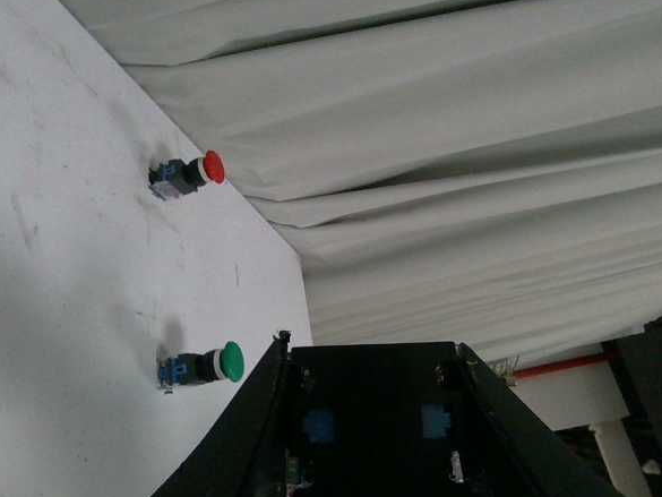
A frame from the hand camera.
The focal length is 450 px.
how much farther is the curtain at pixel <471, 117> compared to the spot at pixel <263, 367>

Approximately 21.0 in.

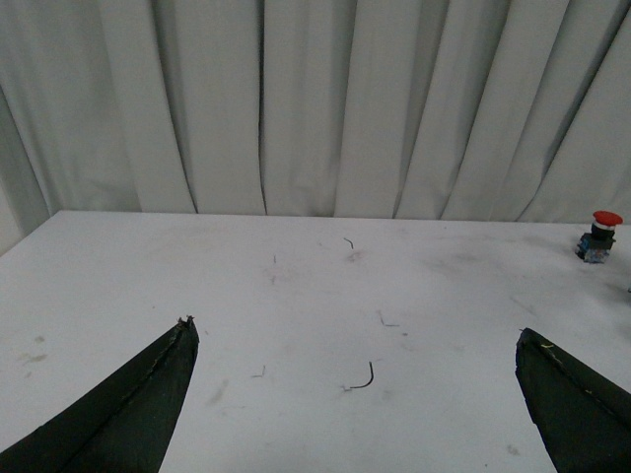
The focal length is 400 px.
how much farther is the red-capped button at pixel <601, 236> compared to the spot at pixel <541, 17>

Approximately 3.6 in.

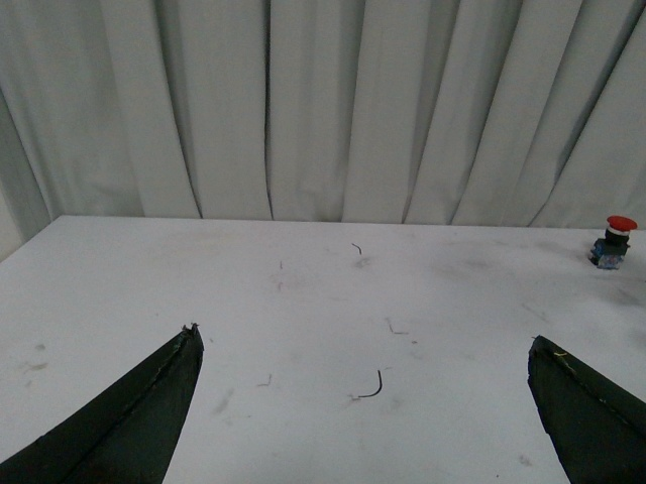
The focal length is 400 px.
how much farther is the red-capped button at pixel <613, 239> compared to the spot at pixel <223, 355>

Approximately 6.3 in.

